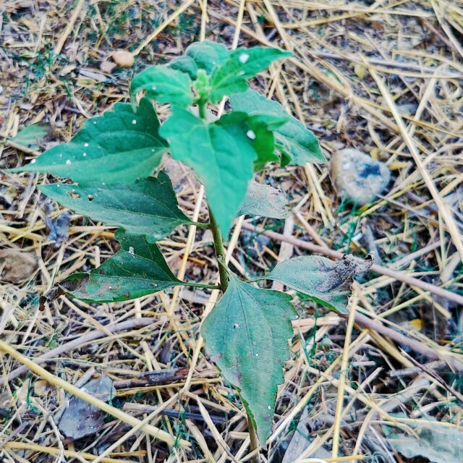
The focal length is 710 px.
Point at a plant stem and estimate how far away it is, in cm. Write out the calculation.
Location: (219, 252)
Edges: (210, 206), (226, 290)
Size in the image = sqrt((226 - 210)^2 + (290 - 206)^2) = 86 px
Physical size: about 4.8 cm
Depth = focal length * physical size / size in the image = 710 * 4.8 / 86 = 39.6 cm
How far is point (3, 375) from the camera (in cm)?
48.4
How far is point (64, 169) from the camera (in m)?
0.345
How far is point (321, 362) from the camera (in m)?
0.515
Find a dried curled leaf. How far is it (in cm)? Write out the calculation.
Location: (321, 277)
Edges: (259, 278), (369, 268)
Size in the image = sqrt((369 - 259)^2 + (278 - 268)^2) = 110 px
Physical size: about 6.4 cm
Depth = focal length * physical size / size in the image = 710 * 6.4 / 110 = 41.3 cm
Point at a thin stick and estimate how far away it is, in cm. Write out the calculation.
Location: (343, 379)
Edges: (333, 457), (353, 298)
Size in the image = sqrt((353 - 333)^2 + (457 - 298)^2) = 160 px
Physical size: about 10.9 cm
Depth = focal length * physical size / size in the image = 710 * 10.9 / 160 = 48.4 cm
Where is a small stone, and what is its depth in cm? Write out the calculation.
Location: (358, 175)
Edges: (330, 160), (383, 189)
Size in the image = sqrt((383 - 330)^2 + (189 - 160)^2) = 60 px
Physical size: about 5.2 cm
Depth = focal length * physical size / size in the image = 710 * 5.2 / 60 = 61.5 cm
